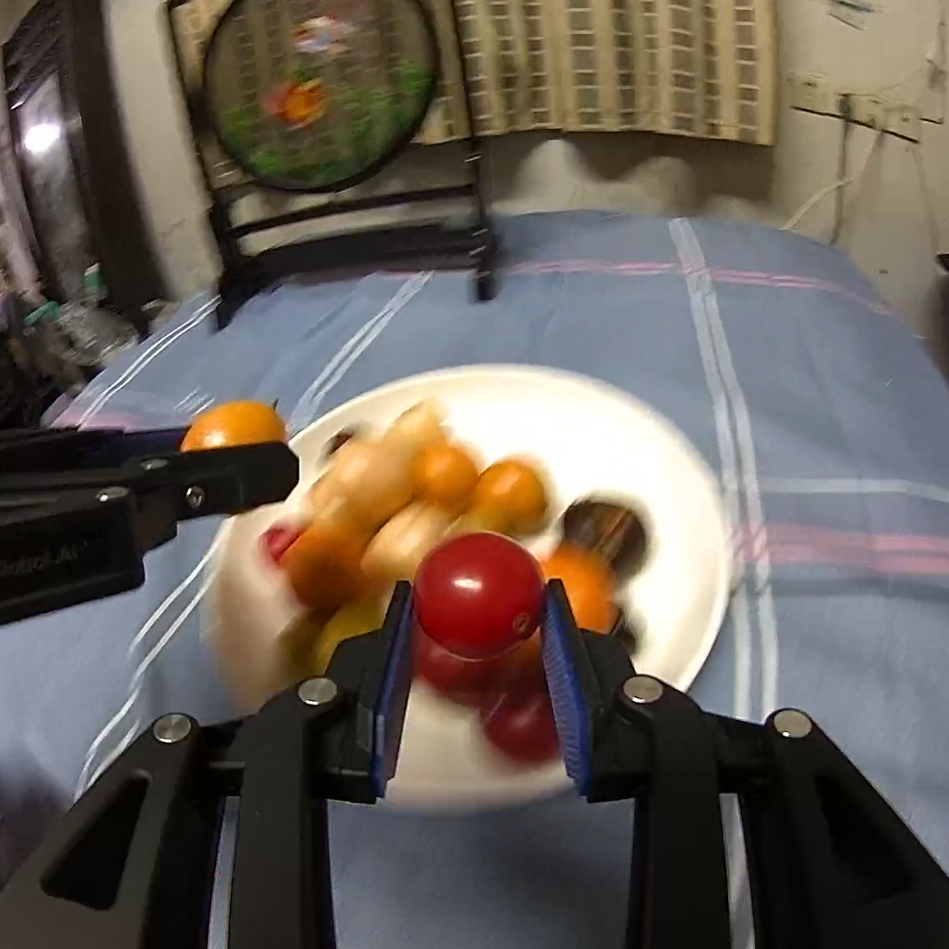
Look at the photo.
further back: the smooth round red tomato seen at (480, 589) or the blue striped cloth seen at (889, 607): blue striped cloth
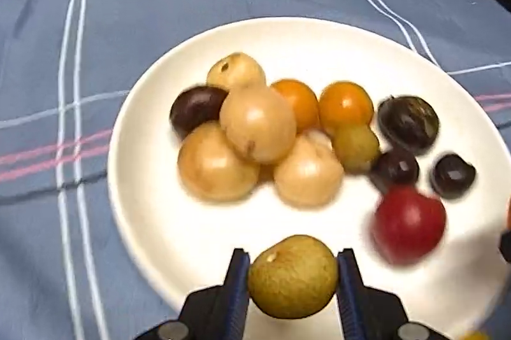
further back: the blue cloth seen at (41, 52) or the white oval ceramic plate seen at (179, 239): blue cloth
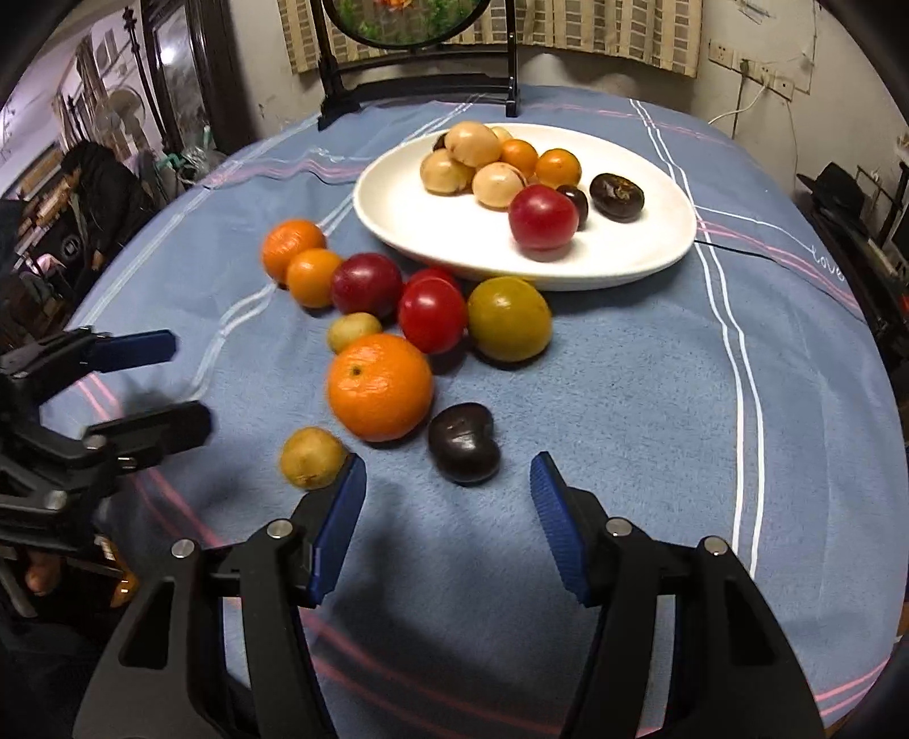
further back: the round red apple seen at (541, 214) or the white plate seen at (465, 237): white plate
